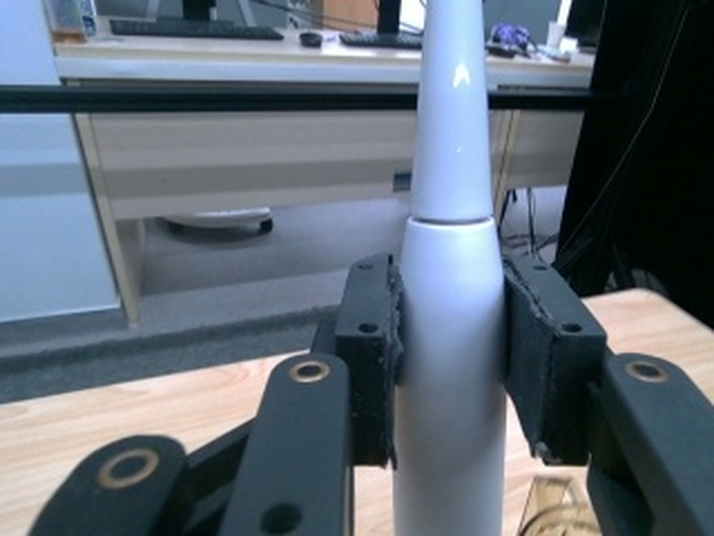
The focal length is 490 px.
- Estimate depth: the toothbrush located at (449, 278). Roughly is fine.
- 92 mm
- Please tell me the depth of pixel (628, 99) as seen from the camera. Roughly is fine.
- 1187 mm
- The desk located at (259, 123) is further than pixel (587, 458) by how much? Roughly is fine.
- 1175 mm
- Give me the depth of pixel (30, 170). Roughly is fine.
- 1123 mm
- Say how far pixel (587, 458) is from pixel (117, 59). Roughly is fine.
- 1204 mm
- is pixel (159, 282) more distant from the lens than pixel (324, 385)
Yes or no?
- yes
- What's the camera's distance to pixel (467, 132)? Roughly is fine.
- 91 mm
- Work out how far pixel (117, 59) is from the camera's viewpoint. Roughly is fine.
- 1049 mm
